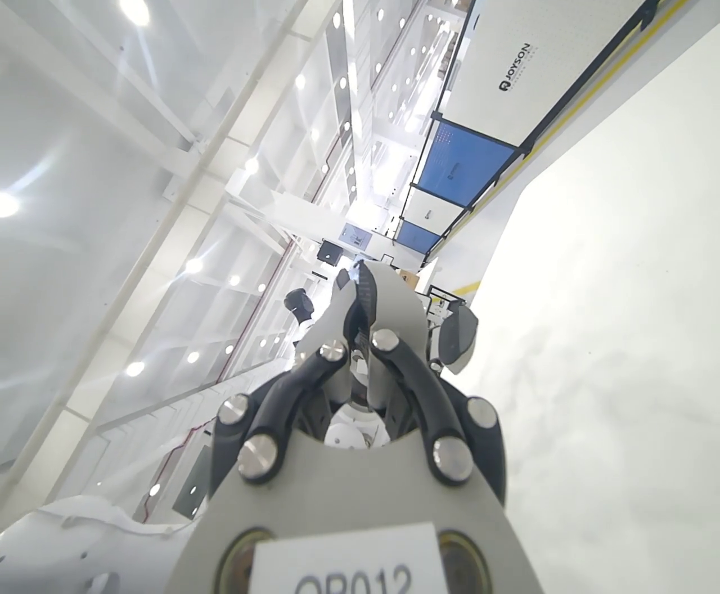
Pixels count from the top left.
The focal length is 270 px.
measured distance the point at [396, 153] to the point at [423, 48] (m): 2.46
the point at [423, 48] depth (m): 6.29
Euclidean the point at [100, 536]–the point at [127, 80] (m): 5.33
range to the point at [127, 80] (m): 3.45
